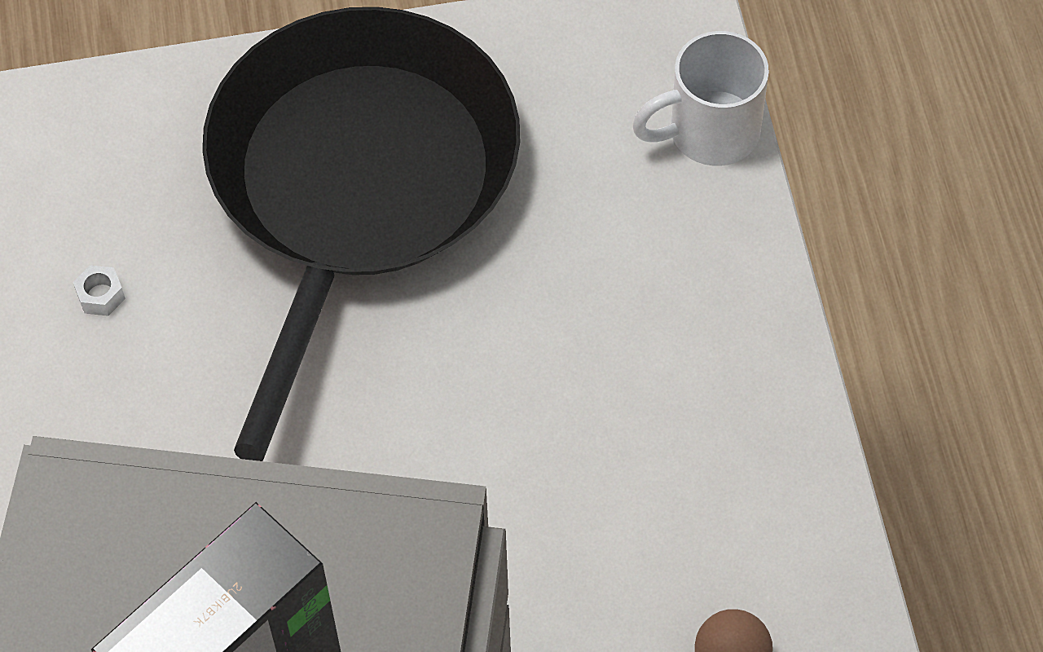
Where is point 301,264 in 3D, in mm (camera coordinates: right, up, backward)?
(-165, 46, -1830)

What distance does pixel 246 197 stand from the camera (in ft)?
6.074

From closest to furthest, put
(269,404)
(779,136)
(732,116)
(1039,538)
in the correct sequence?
(269,404) → (732,116) → (1039,538) → (779,136)

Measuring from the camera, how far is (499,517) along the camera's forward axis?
5.660 feet

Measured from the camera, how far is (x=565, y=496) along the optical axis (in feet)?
5.685

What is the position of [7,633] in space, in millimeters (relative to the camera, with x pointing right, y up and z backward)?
(-245, -147, -1159)

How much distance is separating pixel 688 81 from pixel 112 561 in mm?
826

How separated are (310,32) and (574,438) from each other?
0.394 metres

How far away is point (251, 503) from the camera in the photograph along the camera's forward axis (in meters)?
1.191

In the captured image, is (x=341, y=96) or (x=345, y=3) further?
(x=345, y=3)

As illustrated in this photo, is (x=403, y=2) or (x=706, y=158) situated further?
(x=403, y=2)

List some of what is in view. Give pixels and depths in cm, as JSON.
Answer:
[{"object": "nut", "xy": [94, 279], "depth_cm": 181.6}]

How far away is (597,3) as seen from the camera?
1946 mm

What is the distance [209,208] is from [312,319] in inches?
6.34

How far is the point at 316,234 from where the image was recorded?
6.030ft

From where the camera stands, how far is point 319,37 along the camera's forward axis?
1895 millimetres

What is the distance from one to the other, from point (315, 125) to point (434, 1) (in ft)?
4.016

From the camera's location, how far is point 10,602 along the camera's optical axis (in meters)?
1.167
